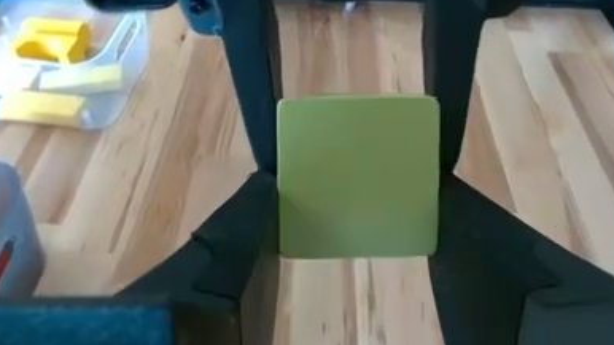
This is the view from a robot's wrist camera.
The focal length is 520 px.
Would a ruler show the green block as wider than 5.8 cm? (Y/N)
N
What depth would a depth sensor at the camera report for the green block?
9.5 cm
